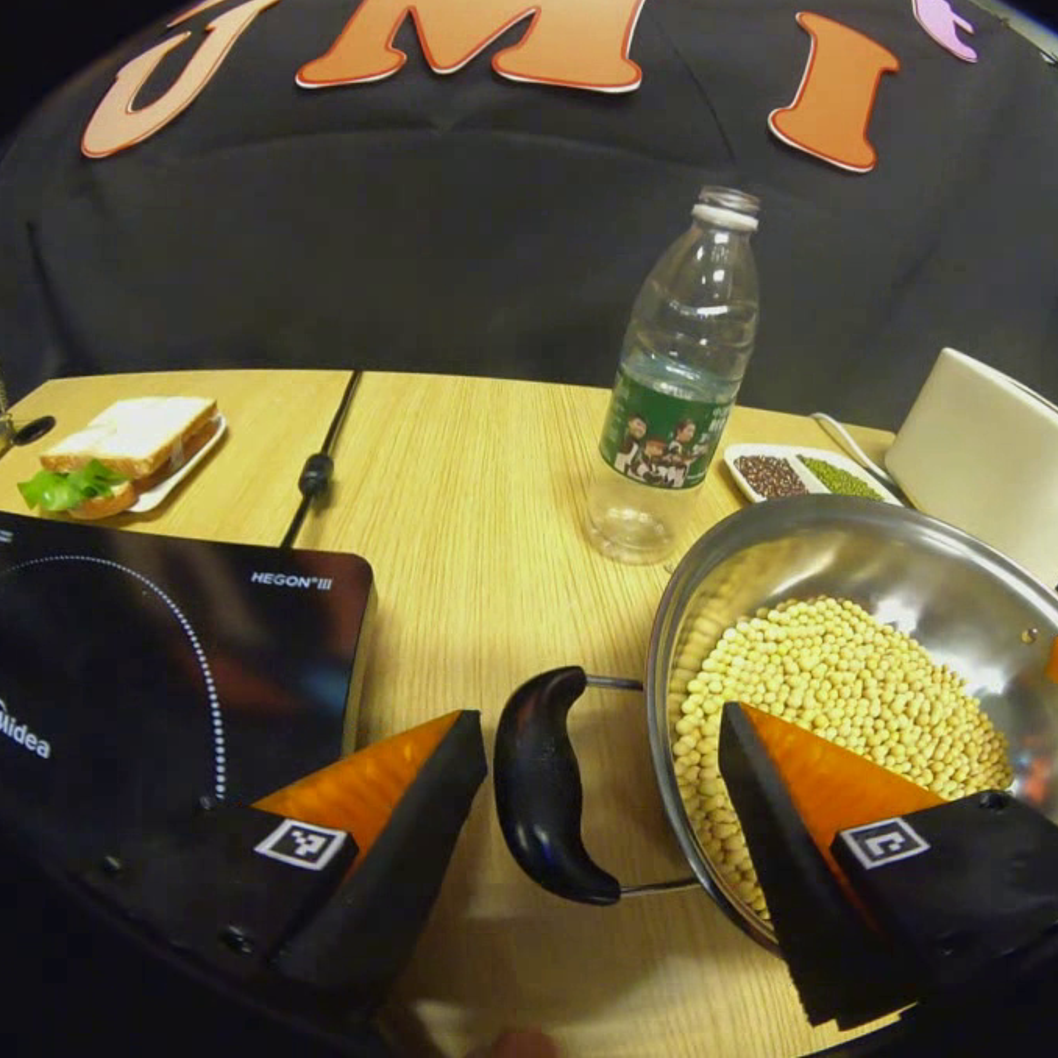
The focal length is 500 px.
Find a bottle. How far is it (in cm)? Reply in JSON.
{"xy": [692, 330], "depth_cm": 21.2}
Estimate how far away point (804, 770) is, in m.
0.101
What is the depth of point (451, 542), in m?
0.282
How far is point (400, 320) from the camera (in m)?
0.469
